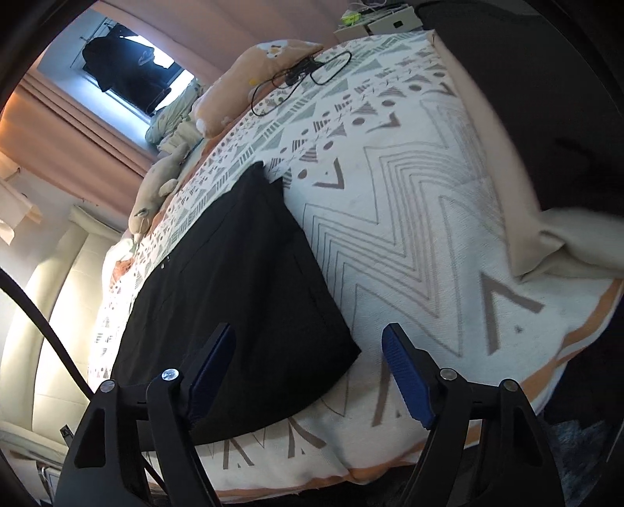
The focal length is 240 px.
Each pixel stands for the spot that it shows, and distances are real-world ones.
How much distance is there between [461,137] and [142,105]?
212.5cm

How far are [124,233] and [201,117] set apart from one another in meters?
1.127

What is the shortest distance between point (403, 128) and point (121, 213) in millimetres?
1953

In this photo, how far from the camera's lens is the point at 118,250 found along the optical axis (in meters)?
1.183

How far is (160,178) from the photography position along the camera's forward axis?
1139 millimetres

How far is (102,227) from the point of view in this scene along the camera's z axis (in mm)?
1403

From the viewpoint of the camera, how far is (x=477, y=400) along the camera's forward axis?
0.215 ft

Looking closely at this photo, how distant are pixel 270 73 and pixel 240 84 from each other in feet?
0.457

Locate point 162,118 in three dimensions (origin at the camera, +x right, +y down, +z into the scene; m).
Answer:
(-1.091, -1.081, 1.305)

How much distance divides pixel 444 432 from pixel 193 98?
2.014 m

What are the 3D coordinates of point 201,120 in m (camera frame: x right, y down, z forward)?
(-0.519, -0.686, 0.922)

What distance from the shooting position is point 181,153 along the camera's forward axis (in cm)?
124.2

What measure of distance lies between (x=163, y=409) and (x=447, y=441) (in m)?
0.083

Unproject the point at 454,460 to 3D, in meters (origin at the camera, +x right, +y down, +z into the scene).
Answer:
(0.037, 0.050, 0.042)

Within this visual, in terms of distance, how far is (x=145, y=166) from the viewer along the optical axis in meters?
1.302

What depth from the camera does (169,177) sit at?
1.164 metres

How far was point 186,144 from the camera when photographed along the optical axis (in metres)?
1.278

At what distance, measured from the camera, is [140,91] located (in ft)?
3.850
